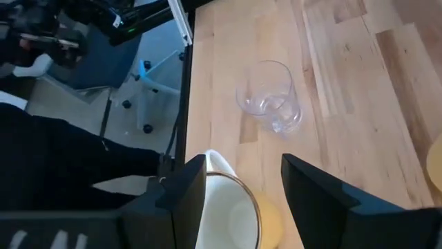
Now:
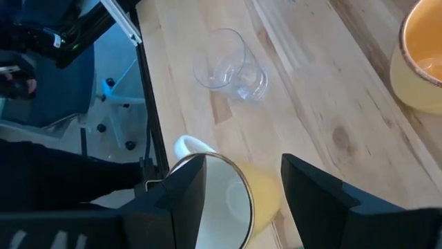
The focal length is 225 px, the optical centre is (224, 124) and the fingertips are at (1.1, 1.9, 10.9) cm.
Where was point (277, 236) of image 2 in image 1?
out of view
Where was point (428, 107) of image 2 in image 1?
out of view
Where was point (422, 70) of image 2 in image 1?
out of view
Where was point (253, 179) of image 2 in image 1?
[264, 209]
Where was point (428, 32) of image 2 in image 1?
out of view
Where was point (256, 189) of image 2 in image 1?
[265, 219]
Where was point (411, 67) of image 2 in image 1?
out of view
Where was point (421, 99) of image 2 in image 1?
out of view
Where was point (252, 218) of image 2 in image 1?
[258, 244]
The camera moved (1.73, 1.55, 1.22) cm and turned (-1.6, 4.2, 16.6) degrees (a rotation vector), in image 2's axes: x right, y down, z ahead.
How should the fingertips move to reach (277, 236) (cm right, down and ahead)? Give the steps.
Same point in image 1: out of view, so can't triangulate
Estimated depth ≈ 26.8 cm
Right of the camera ≈ 6.3 cm
Down from the camera ≈ 13.5 cm
Offset = (right, down, depth) - fingertips = (6.3, 13.5, 26.8) - (1.1, 1.9, 10.9) = (5.2, 11.6, 15.9) cm
Would the fingertips close on that exact spot? no
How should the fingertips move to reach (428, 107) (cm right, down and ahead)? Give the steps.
Same point in image 1: out of view, so can't triangulate
Estimated depth ≈ 19.1 cm
Right of the camera ≈ 17.5 cm
Down from the camera ≈ -1.4 cm
Offset = (right, down, depth) - fingertips = (17.5, -1.4, 19.1) - (1.1, 1.9, 10.9) = (16.4, -3.3, 8.2) cm
Would the fingertips close on that exact spot? no
